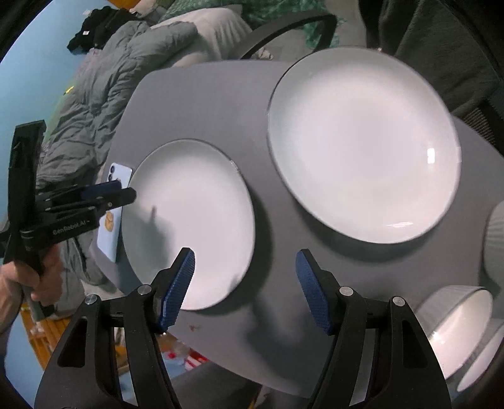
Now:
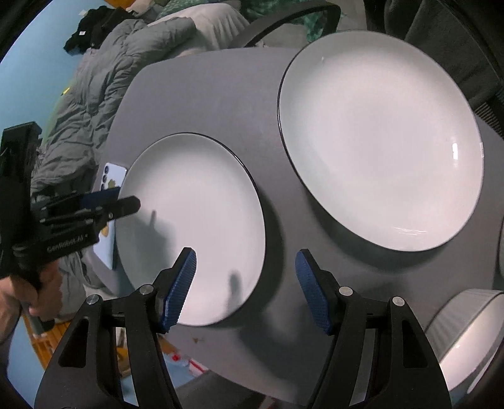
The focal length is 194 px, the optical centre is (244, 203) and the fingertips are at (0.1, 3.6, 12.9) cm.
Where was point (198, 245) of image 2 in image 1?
[196, 242]
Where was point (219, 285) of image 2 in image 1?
[215, 276]
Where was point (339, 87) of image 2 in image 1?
[325, 99]
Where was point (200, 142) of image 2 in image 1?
[200, 148]
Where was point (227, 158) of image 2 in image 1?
[224, 163]
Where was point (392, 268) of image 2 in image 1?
[375, 260]
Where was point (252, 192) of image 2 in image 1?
[245, 195]
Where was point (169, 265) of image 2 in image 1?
[167, 265]
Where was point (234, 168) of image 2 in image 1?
[230, 173]
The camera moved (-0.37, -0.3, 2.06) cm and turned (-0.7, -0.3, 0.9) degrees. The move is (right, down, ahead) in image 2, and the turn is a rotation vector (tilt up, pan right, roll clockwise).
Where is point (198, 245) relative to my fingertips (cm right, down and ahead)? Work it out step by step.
In image 1: (196, 242)
Lens distortion: small
With the camera's turn undone = (196, 242) rotated by (0.7, 0.3, -0.9) degrees = (198, 240)
Shift in y = 240 - 245 = -5 px, too small to triangulate
Depth ≈ 16.8 cm
Right of the camera ≈ -4.1 cm
Down from the camera ≈ 3.8 cm
From the fingertips = (right, down, depth) - fingertips = (-4.1, 3.8, 16.8) - (0.1, 3.6, 12.9) = (-4.2, 0.2, 3.9) cm
Would closing now pinch that exact spot? no
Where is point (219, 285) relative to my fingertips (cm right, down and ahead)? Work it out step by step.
In image 1: (215, 276)
Lens distortion: too large to triangulate
Depth ≈ 15.5 cm
Right of the camera ≈ -2.1 cm
Down from the camera ≈ 7.0 cm
From the fingertips = (right, down, depth) - fingertips = (-2.1, 7.0, 15.5) - (0.1, 3.6, 12.9) = (-2.2, 3.4, 2.6) cm
Would closing now pinch that exact spot? no
